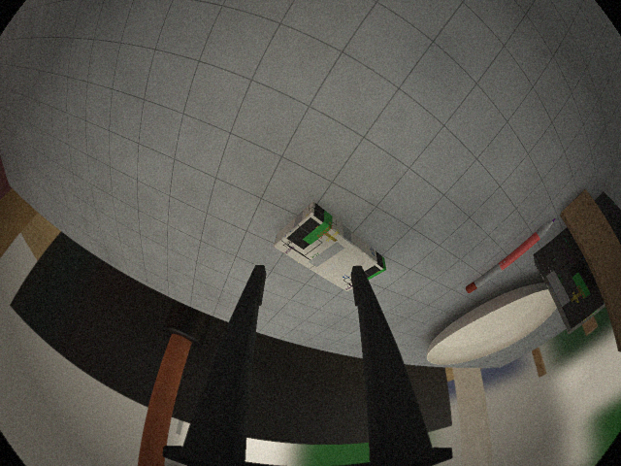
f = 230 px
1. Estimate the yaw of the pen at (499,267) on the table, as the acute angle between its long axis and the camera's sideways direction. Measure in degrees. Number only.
59
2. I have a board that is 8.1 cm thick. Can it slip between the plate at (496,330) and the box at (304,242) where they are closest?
Yes
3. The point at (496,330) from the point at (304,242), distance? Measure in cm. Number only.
42.6
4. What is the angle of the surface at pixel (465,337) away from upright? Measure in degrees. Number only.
90
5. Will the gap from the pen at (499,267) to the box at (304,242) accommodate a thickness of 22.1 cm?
No
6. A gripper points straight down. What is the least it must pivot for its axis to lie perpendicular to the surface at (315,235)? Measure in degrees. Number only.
0
